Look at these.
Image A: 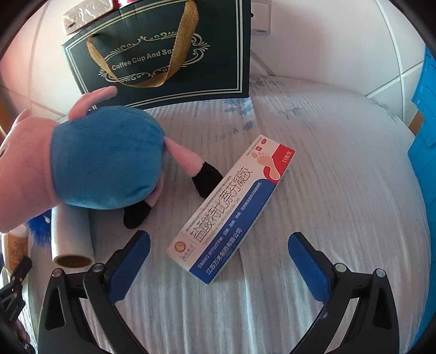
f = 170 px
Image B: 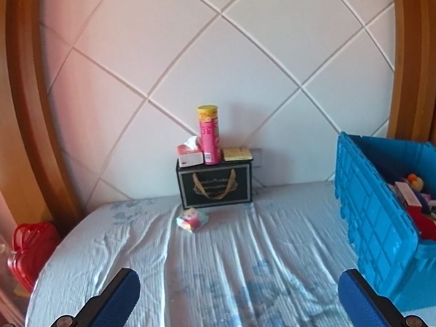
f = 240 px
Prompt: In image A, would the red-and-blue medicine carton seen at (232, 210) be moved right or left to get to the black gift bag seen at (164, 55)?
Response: Left.

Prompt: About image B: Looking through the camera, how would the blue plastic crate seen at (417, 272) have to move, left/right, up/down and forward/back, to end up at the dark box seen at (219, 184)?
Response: 43 cm left, 20 cm up and 54 cm forward.

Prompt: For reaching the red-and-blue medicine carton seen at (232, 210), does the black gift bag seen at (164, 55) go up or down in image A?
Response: Down.

